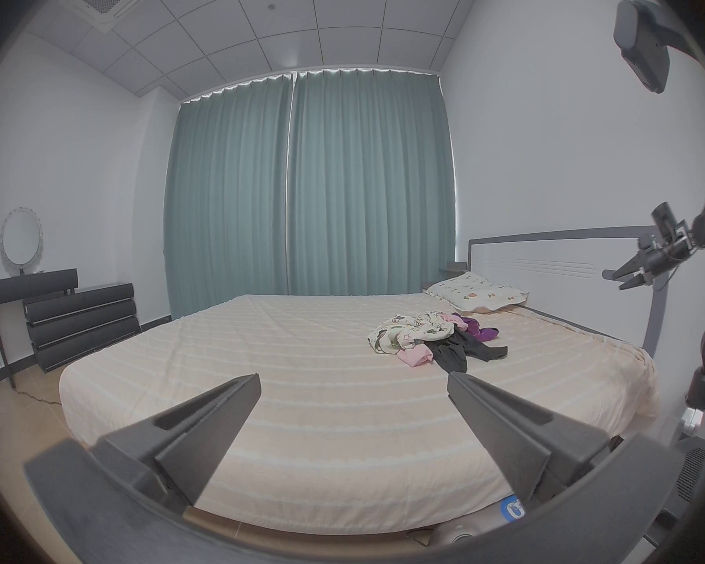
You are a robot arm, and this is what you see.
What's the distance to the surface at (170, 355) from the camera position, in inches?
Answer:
21.5 inches.
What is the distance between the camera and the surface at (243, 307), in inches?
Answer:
49.6 inches.
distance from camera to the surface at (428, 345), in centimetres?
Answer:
63.0 centimetres.
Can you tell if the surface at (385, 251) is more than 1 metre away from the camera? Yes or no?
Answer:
Yes.
